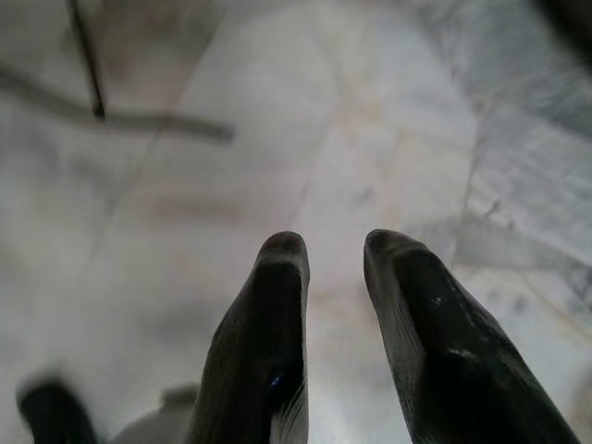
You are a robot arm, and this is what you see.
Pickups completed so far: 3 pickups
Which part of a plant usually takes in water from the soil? The roots.
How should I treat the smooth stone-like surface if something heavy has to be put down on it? Lower it gently, without dragging.
Quick one: depth of the pale marble floor at (278, 121) (m)? 0.830m
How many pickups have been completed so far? 3 pickups have been completed so far.
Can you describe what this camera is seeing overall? The view looks down past two gripper fingers at a blurry, pale stone-like floor with grey patches. A thin dark rod and a greyish bar show in the upper left, and a dark rounded shape sits in the lower left corner.
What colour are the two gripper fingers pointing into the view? The two gripper fingers are black.
